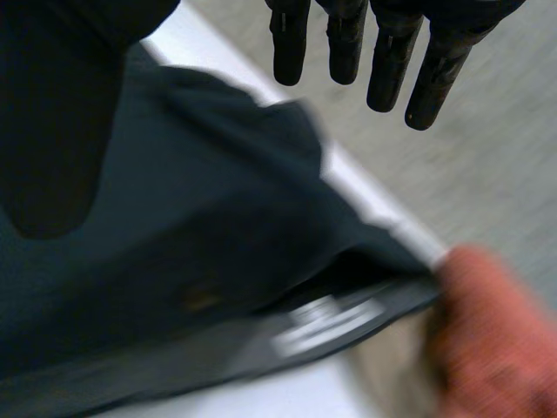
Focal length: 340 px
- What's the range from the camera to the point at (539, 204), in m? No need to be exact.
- 0.54 m
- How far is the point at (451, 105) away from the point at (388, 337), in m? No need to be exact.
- 0.45 m
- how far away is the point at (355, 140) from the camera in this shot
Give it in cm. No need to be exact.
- 63 cm
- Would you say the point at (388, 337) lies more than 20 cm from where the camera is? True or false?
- true
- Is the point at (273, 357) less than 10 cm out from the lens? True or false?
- false
